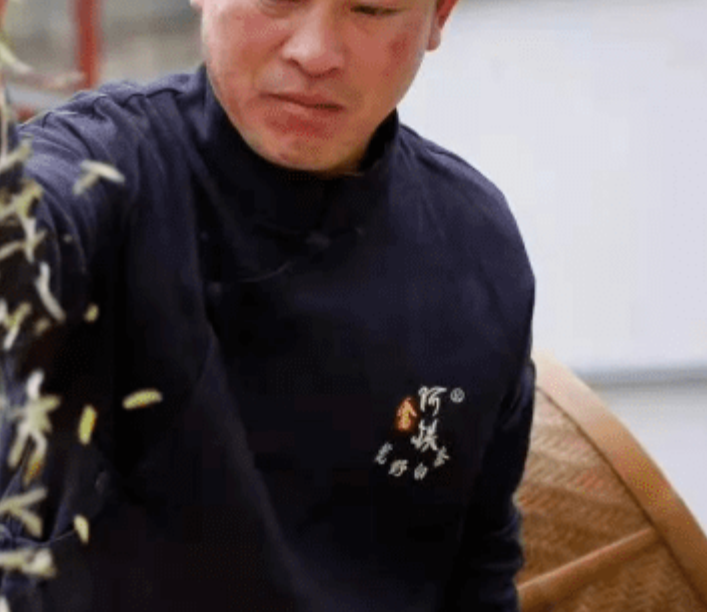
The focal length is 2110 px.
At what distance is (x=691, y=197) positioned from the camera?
6615mm

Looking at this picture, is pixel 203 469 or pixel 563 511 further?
pixel 563 511

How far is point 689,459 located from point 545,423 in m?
4.36

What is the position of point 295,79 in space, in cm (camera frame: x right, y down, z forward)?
(-4, -16, 148)

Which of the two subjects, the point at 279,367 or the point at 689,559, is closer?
the point at 279,367

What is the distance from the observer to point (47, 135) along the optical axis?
4.85 ft

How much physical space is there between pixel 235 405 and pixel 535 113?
17.6 ft

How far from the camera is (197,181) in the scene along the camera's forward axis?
1.61 meters

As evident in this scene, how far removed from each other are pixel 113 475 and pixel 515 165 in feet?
17.6

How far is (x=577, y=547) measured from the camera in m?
2.17

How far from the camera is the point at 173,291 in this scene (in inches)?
61.8

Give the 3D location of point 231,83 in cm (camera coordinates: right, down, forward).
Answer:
(-9, -16, 152)

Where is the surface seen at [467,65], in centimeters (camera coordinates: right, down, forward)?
(38, -79, 696)

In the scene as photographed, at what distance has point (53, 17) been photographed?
594 centimetres

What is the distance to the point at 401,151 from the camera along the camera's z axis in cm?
177

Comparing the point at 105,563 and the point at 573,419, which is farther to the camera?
the point at 573,419

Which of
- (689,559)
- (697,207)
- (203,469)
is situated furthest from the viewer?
(697,207)

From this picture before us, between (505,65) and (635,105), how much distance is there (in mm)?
468

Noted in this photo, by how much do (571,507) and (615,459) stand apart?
0.23ft

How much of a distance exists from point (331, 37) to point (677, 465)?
205 inches

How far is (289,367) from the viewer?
1621 mm

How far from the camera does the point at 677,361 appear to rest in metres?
6.54

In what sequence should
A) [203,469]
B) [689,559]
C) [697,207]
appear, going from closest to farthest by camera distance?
[203,469] < [689,559] < [697,207]
